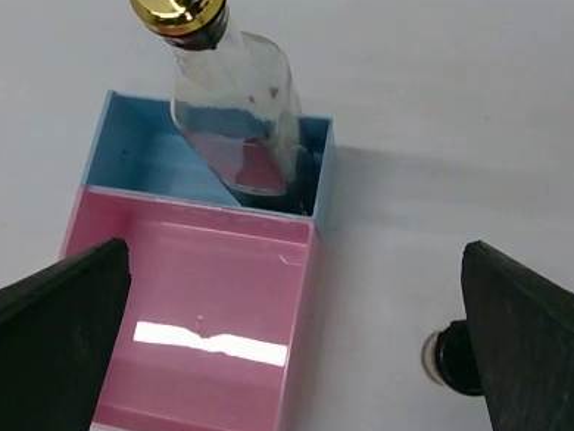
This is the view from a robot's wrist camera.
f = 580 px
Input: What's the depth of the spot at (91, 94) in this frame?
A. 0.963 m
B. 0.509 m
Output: B
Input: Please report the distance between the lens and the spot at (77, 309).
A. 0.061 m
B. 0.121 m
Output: B
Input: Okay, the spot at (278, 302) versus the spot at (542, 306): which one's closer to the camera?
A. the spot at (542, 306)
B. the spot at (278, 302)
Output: A
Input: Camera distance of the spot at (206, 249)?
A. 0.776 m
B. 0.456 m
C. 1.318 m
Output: B
